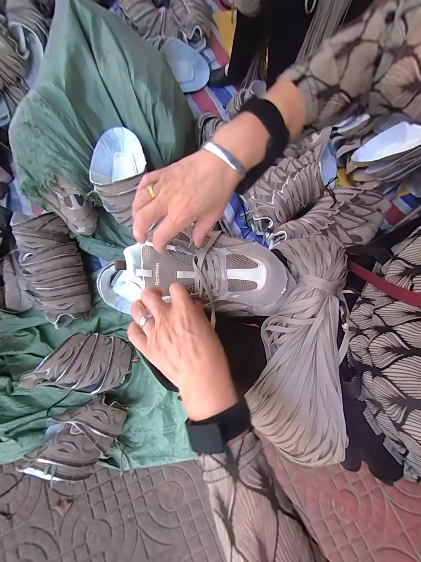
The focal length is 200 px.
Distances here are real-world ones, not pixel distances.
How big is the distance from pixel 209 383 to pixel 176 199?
200 millimetres

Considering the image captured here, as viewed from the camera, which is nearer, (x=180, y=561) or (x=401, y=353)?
(x=401, y=353)

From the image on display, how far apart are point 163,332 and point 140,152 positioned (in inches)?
26.64

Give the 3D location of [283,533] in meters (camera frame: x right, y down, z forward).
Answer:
(0.054, 0.187, 0.148)

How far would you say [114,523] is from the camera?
641mm

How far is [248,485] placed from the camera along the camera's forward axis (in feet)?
0.524

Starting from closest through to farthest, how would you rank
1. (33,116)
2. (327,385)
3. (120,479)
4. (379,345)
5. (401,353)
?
1. (401,353)
2. (379,345)
3. (327,385)
4. (33,116)
5. (120,479)

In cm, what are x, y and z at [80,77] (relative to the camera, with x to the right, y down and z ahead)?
(-42.2, -65.9, 64.6)

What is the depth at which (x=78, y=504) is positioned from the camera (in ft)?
2.141

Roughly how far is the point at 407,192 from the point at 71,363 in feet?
4.817

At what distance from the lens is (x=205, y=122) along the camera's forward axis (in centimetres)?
84.1

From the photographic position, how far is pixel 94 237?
844 mm

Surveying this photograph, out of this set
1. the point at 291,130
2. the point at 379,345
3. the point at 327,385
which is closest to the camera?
the point at 379,345

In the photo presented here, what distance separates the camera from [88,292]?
75.9cm

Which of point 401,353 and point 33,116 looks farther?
point 33,116

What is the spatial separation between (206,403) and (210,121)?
1021mm

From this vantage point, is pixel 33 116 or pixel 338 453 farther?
pixel 33 116

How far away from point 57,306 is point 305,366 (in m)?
0.763

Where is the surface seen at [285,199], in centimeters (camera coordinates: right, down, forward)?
(27.7, -30.1, 73.2)

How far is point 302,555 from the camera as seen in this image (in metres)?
0.142

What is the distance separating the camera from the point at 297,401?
0.887ft

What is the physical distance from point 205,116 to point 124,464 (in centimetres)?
135.9

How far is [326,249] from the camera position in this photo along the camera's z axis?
322 mm
